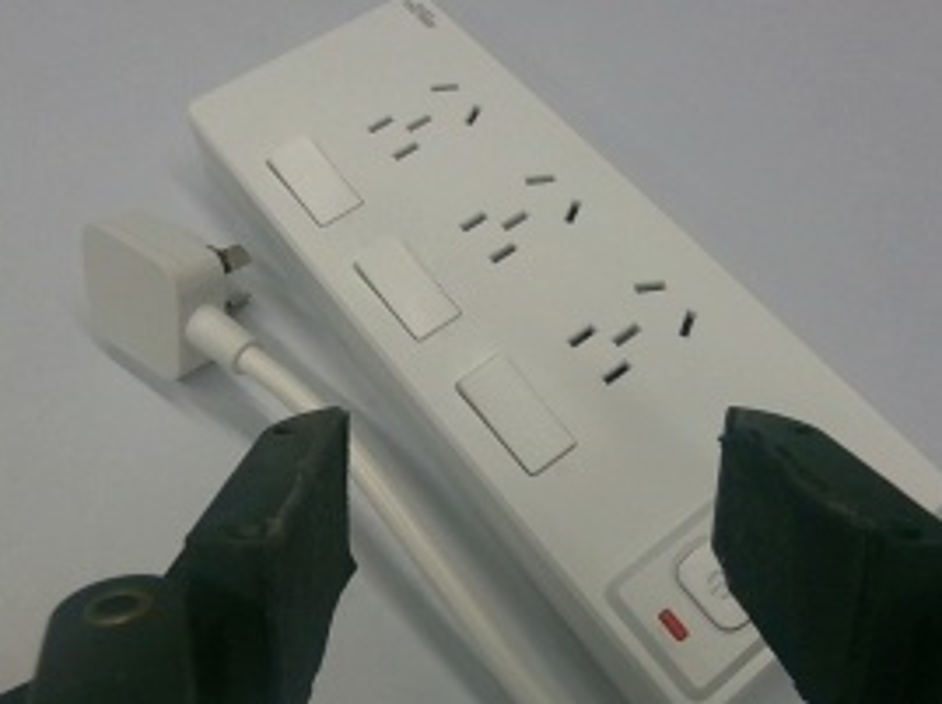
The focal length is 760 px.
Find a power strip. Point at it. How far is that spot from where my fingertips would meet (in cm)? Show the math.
Where the fingertips would meet: at (524, 478), depth ≈ 11.2 cm
Power strip: at (565, 348), depth ≈ 18.6 cm
Forward = object depth - fingertip depth = 18.6 - 11.2 = 7.4 cm
Right of the fingertips ≈ 1.6 cm
Down from the fingertips ≈ -2.6 cm
Total distance = √(forward² + right² + down²) = √(7.4² + 1.6² + (-2.6)²) = 8.0 cm
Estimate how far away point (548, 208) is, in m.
0.204
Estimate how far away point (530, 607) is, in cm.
18.5
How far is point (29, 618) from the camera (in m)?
0.184
